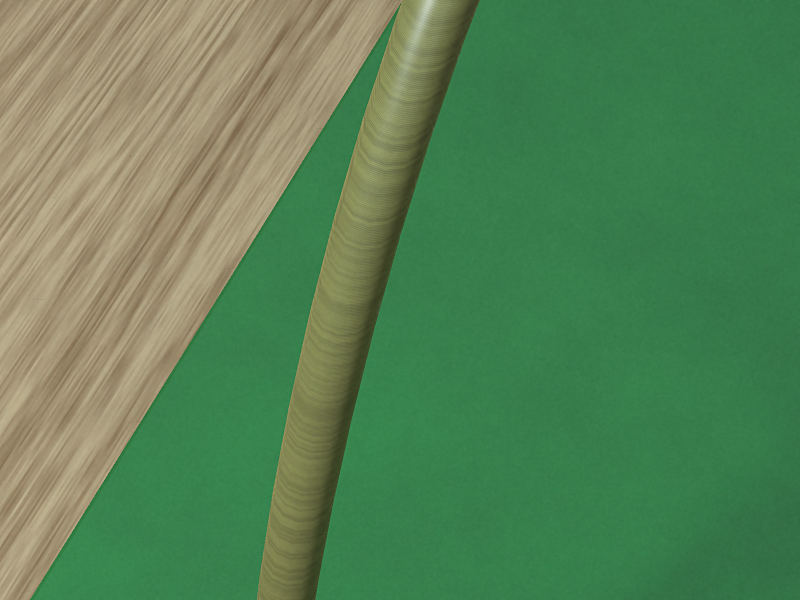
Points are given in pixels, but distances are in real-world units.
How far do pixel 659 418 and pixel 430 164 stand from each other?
147 millimetres

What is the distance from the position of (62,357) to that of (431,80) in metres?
1.22

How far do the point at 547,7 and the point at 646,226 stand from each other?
12.1cm

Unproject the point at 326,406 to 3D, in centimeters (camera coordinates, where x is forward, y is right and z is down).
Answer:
(45.8, -1.6, 2.3)

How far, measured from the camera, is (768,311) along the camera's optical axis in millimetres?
840

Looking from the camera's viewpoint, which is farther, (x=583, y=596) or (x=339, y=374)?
(x=583, y=596)

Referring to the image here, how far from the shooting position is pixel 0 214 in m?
1.67

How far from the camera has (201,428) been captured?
2.631 ft

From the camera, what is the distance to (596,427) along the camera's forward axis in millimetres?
808

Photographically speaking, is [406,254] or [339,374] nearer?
[339,374]

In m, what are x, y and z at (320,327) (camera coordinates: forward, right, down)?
(0.446, -0.017, 0.006)

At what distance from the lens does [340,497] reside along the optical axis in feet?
2.58

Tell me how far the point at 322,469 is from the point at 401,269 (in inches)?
14.85

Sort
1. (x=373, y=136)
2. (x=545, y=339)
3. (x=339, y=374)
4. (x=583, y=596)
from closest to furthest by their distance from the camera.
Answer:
(x=373, y=136) < (x=339, y=374) < (x=583, y=596) < (x=545, y=339)

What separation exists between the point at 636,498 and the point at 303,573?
0.32 m

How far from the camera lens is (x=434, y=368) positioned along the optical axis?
2.691 feet

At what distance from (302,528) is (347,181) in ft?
0.31

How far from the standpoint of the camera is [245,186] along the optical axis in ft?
5.57

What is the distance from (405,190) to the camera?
0.43 m

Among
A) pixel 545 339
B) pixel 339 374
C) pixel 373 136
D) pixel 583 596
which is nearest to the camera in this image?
pixel 373 136

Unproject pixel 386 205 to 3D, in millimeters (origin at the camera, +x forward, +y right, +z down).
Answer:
(427, -3, -19)

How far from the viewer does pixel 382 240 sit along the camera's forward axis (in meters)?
0.43
